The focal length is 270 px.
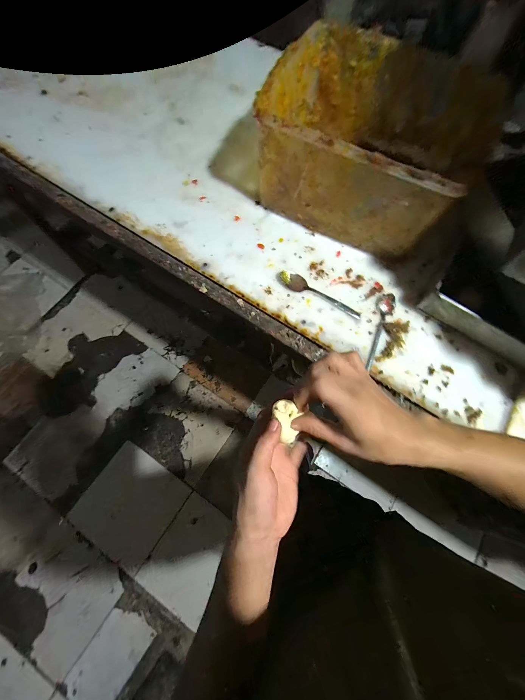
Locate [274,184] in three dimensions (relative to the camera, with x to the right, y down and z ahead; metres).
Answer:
(0.023, -0.326, 0.532)

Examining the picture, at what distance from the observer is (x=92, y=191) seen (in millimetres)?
613

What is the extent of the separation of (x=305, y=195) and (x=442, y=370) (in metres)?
0.417

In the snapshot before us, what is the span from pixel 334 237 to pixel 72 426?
151.9 cm

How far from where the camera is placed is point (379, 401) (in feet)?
0.789

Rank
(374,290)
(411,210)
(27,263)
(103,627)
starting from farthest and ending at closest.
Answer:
(27,263), (103,627), (374,290), (411,210)

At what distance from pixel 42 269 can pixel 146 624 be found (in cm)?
198.6

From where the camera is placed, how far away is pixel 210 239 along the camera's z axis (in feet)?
1.887

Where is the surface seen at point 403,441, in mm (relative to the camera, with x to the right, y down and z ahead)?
(125, 82, 241)

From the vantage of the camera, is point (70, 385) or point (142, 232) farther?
point (70, 385)

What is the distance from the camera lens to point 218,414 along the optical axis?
54.50 inches

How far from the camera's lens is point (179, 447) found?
4.392 feet

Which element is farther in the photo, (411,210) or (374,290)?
(374,290)

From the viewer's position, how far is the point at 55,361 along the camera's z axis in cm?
148.2

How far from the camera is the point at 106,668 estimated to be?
110.2cm

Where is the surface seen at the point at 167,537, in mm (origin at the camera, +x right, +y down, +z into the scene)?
(-441, 874, 1256)

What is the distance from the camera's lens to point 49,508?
126.6 centimetres

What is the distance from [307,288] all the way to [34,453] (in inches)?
62.48

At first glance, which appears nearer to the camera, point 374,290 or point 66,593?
point 374,290

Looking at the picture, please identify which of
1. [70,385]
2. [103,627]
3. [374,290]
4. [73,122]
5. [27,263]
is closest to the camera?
[374,290]

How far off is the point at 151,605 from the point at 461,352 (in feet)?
4.972

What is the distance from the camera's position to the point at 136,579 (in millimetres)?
1177

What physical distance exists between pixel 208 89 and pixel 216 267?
0.586 meters
